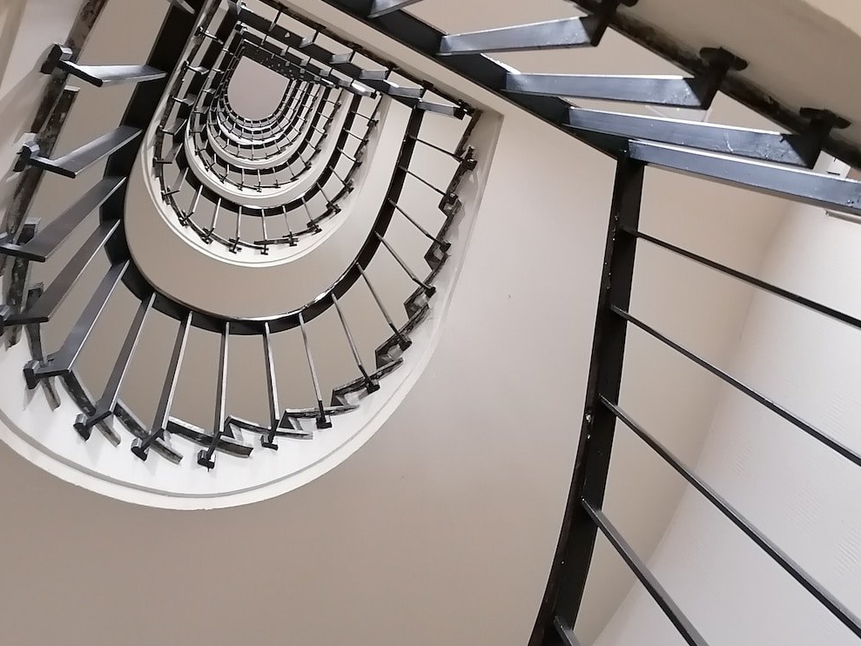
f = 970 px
### How far is the vertical baluster at 165,391 from where the picture was taken? In m, please.
Approx. 3.17 metres

